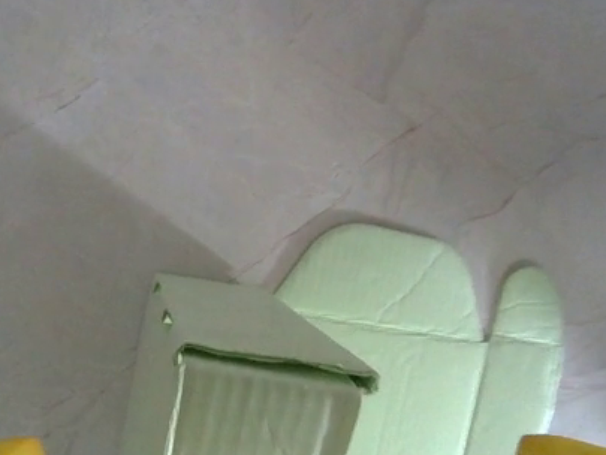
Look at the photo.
the paper box at 403,379 distance from viewpoint: 23.8 cm.
point 475,279 camera distance: 24.8 cm.
estimated depth of point 273,178: 21.3 cm.
nearer the camera, point 163,181 or point 528,346: Point 163,181.
depth reading for point 581,365: 27.2 cm.
depth reading for point 199,324: 12.6 cm.
distance camera to point 510,436: 26.1 cm.
